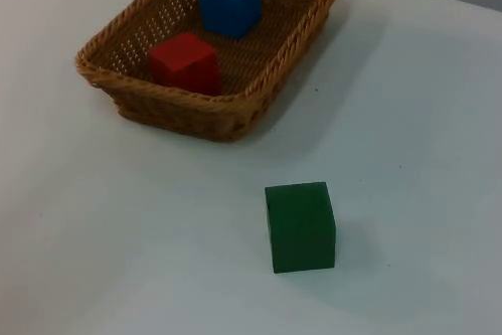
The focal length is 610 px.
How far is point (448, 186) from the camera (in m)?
0.536
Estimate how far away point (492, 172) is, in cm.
54.3
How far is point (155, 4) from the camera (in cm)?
66.7
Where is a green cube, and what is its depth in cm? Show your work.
Pixel: (301, 226)
Endpoints: (297, 184), (306, 269)
Apparent span = √((306 − 297)² + (269 − 184)²) = 85 px
Real span ≈ 6.7 cm
Depth = focal length × real span / apparent span = 610 × 6.7 / 85 = 48.1 cm
